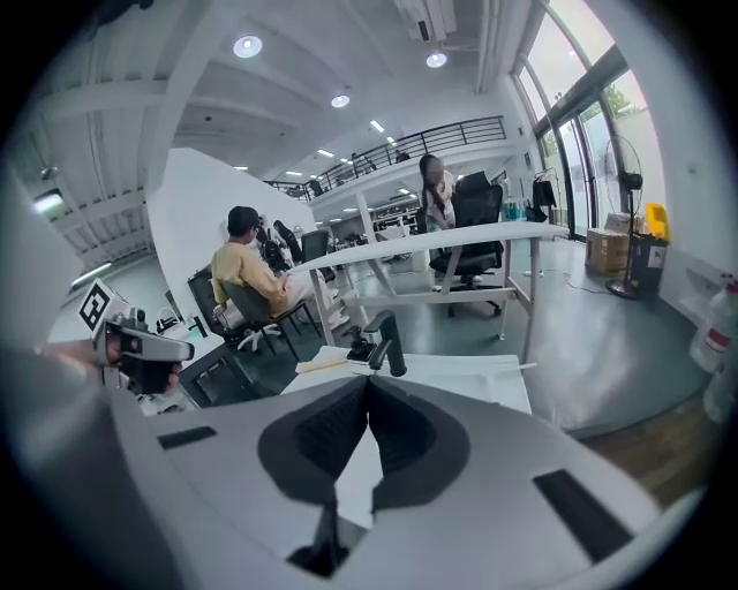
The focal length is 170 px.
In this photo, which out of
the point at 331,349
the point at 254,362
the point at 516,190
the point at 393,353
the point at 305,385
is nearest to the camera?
the point at 393,353

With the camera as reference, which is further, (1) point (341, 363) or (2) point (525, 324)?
(2) point (525, 324)

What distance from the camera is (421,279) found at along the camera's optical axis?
245.1cm

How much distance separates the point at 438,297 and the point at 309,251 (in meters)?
1.306

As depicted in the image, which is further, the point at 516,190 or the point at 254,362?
the point at 516,190

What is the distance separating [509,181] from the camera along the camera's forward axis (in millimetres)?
3627

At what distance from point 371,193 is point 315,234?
172.74 inches

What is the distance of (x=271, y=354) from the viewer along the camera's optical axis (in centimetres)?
148.1

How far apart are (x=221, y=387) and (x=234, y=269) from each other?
1.074 meters

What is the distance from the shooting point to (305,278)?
1.362 meters

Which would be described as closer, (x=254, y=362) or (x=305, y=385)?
(x=305, y=385)

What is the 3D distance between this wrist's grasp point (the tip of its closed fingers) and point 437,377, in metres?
0.353

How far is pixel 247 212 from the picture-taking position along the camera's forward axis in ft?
3.080

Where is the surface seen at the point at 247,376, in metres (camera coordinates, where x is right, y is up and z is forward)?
(-0.881, -0.616, 1.046)

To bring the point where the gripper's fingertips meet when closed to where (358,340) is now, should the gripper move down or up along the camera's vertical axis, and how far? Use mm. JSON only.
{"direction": "down", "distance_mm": 70}

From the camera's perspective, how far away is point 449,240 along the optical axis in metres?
0.506

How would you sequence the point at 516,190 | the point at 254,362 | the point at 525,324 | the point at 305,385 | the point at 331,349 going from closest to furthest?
1. the point at 305,385
2. the point at 331,349
3. the point at 525,324
4. the point at 254,362
5. the point at 516,190

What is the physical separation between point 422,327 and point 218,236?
352.8 centimetres

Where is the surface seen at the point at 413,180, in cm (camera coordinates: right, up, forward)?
(137.4, 339.3, 464.6)

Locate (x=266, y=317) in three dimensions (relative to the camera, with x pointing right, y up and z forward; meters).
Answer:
(-0.706, -0.178, 1.108)

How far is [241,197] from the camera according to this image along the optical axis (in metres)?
2.927

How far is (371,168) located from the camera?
4845 mm

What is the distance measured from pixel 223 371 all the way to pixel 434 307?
2155mm

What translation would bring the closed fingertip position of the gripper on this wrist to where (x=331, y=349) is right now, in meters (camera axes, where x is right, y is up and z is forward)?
(-0.120, -0.148, 0.473)

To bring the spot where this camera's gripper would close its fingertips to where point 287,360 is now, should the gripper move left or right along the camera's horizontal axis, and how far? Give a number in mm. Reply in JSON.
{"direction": "left", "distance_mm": 677}

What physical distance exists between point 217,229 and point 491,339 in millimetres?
4067

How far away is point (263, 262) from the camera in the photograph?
1026 mm
